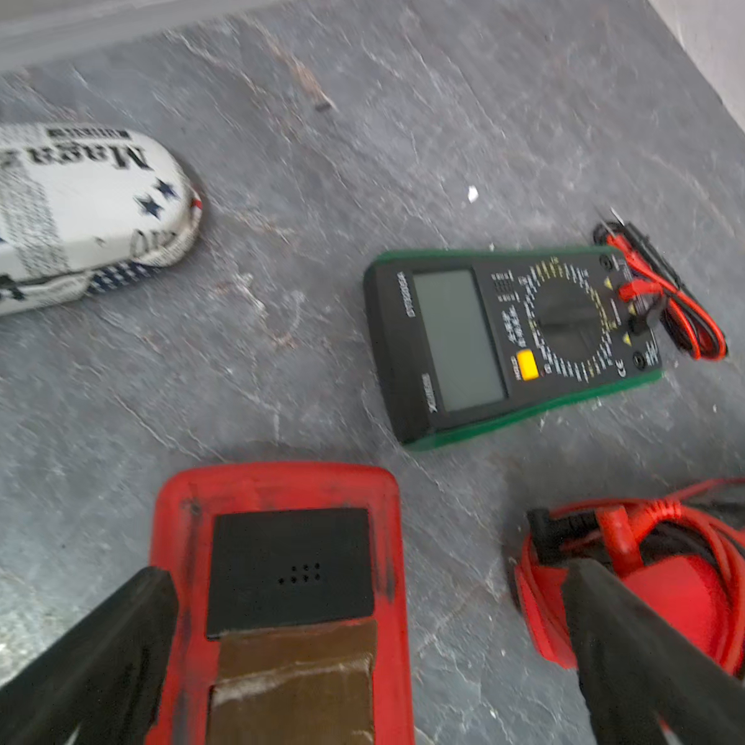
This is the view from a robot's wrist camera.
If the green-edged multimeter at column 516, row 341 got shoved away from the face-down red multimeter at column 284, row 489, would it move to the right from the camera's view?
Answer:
yes
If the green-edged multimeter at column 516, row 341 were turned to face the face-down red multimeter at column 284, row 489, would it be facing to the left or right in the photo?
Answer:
left
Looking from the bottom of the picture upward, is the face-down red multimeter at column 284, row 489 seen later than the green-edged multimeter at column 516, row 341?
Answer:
no
